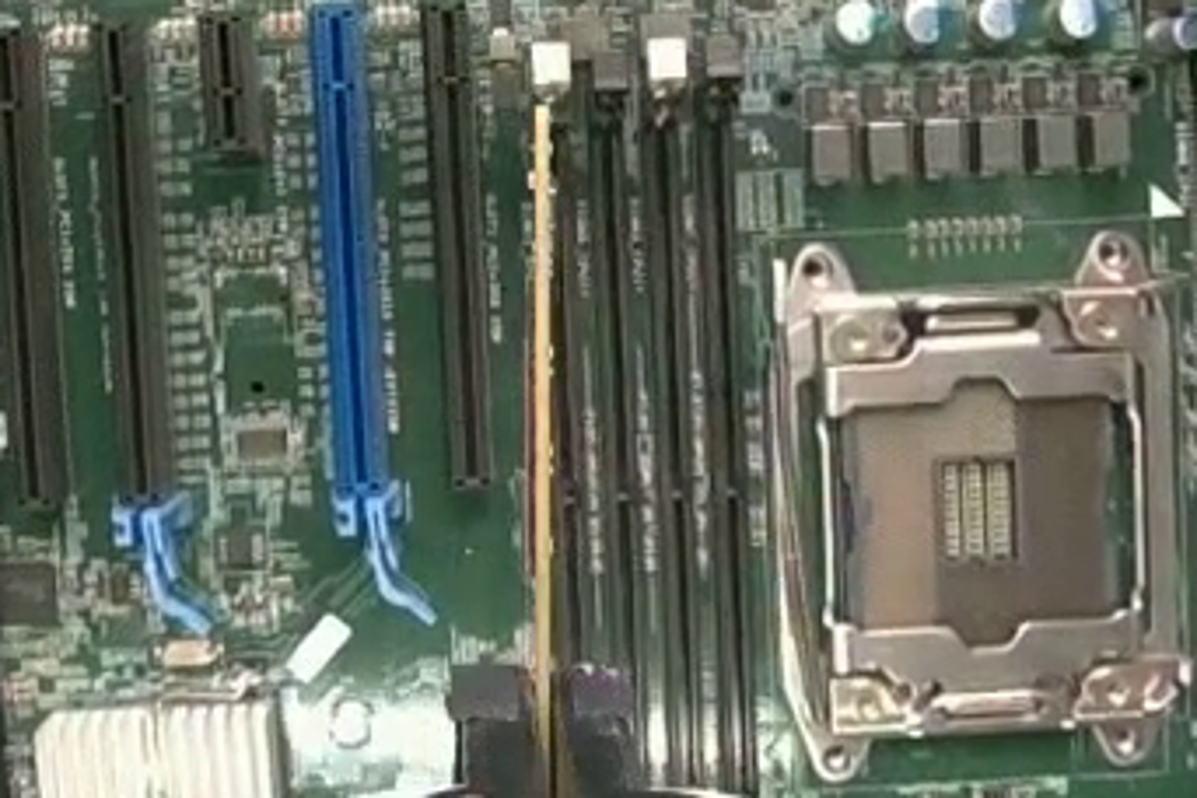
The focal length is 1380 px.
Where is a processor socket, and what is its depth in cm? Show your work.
Pixel: (974, 488)
Opposite edges: (967, 295), (988, 728)
Span in the image = √((988 − 967)² + (728 − 295)²) = 434 px
Physical span ≈ 8.3 cm
Distance = focal length × physical span ÷ span in the image = 1380 × 8.3 ÷ 434 = 26.4 cm
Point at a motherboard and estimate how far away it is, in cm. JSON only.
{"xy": [890, 68], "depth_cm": 26.0}
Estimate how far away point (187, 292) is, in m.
0.264
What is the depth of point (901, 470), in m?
0.260
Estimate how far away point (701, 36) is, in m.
0.259
